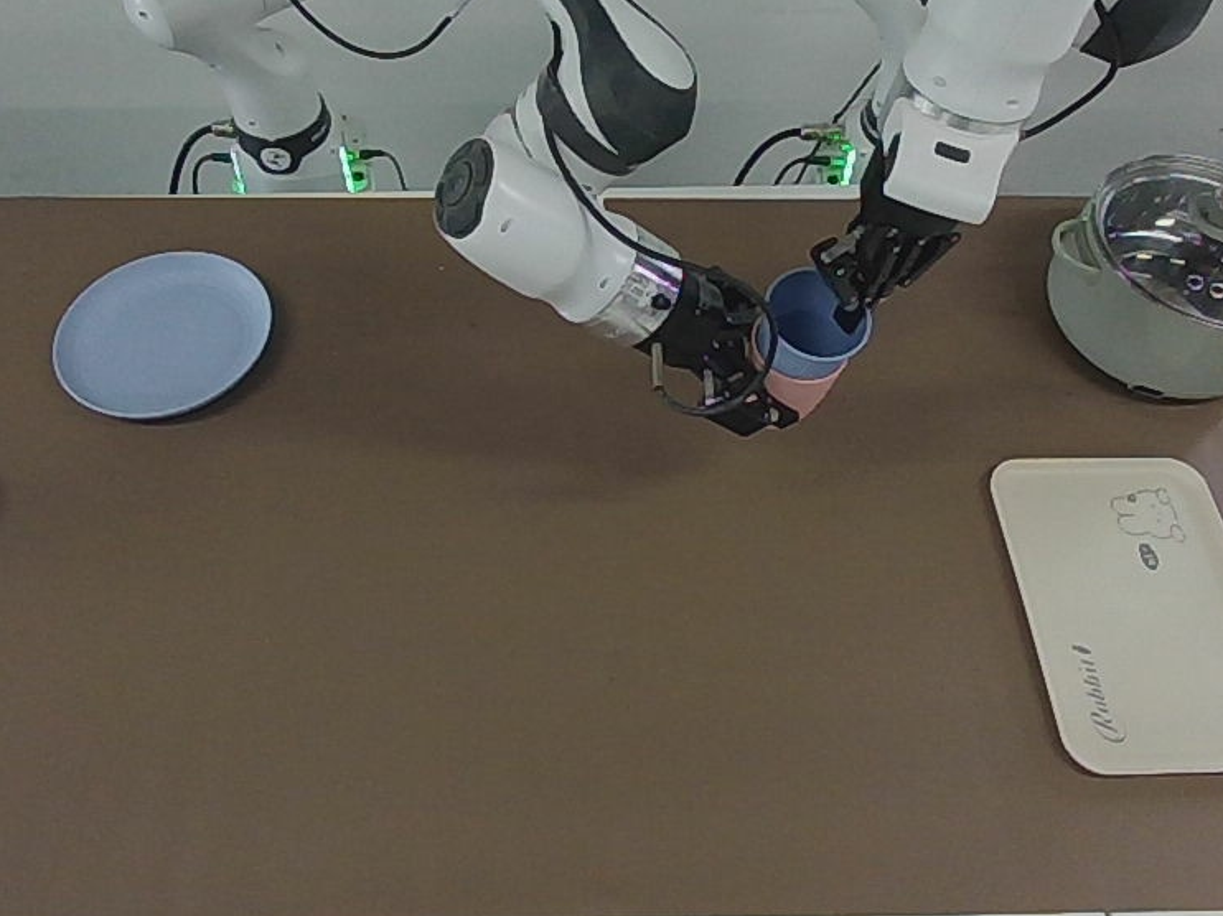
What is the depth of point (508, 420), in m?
1.052
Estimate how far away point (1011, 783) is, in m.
0.849
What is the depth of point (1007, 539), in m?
0.969
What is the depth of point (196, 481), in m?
1.000
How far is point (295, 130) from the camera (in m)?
1.263
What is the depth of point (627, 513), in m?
0.994
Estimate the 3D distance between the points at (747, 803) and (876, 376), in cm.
47.6
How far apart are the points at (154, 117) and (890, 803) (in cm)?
171.0
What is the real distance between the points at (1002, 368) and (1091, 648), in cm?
31.9
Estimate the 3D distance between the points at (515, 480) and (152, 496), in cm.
35.4
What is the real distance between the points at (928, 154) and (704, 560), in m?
0.477
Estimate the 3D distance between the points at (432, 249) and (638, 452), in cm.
37.0
